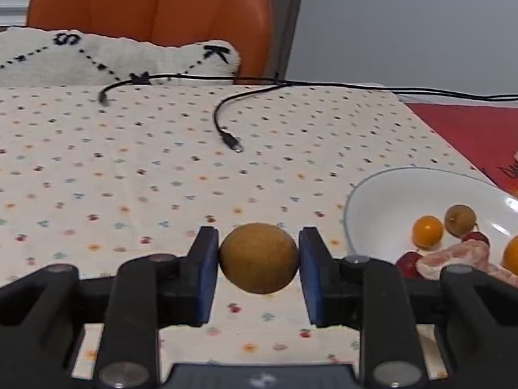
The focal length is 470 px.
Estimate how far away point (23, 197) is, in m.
0.323
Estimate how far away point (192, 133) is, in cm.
46.0
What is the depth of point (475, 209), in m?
0.380
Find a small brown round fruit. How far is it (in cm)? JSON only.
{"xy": [258, 256], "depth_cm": 13.0}
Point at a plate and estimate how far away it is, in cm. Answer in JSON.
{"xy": [383, 207], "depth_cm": 35.9}
